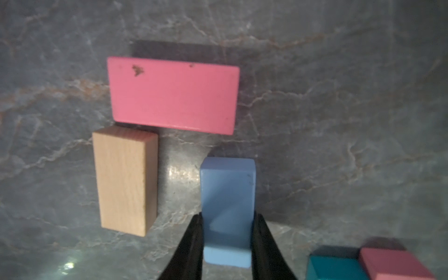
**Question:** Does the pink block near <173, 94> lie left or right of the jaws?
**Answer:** Pretty sure it's left.

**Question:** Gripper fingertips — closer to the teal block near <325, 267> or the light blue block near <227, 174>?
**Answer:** It's the light blue block.

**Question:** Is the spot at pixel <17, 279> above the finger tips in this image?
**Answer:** No.

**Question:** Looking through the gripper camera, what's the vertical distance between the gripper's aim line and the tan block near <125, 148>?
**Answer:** 46 mm up.

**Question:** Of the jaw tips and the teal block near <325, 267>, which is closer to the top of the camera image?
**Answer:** The jaw tips are nearer the top of the camera image than the teal block near <325, 267>.

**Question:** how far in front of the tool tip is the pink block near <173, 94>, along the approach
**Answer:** Approx. 10 mm.

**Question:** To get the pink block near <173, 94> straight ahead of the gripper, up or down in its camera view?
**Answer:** Direction: up.

